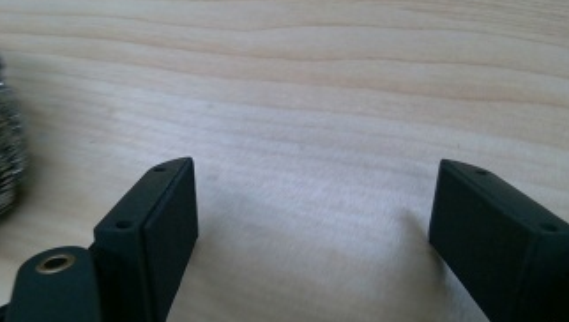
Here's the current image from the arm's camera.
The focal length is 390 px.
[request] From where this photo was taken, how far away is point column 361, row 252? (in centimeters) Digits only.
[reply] 11.0
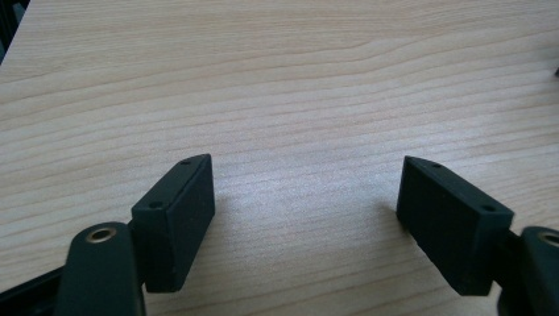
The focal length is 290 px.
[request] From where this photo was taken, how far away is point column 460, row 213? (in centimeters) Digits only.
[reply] 6.6
